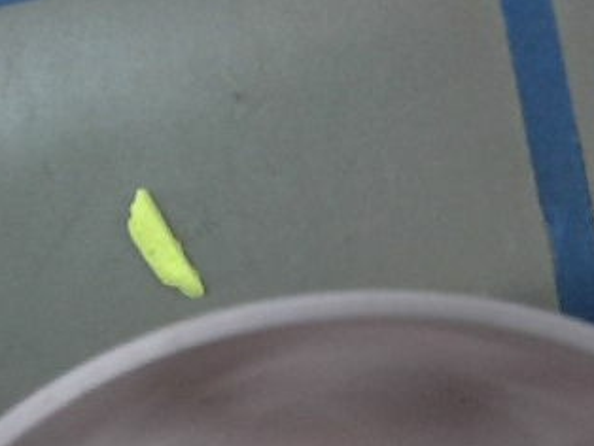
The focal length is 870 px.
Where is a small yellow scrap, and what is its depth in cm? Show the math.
Position in the image: (156, 240)
Edge pixels: (132, 202), (190, 297)
Size in the image = sqrt((190 - 132)^2 + (297 - 202)^2) = 111 px
Actual size: about 2.1 cm
Depth = focal length * actual size / size in the image = 870 * 2.1 / 111 = 16.5 cm
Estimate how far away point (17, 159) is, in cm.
16.7
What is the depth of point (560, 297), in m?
0.17
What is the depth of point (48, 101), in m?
0.17
